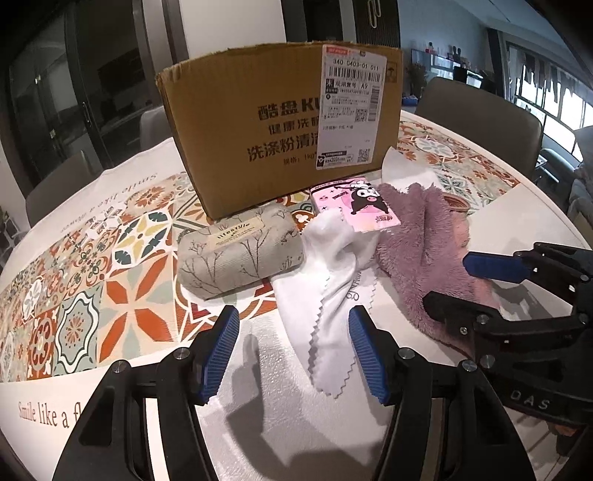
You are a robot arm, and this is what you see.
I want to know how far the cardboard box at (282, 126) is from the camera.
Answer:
About 170 mm.
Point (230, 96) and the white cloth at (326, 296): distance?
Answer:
About 159 mm.
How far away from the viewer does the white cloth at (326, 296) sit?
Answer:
About 144 mm.
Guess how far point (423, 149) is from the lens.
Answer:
About 294 mm.
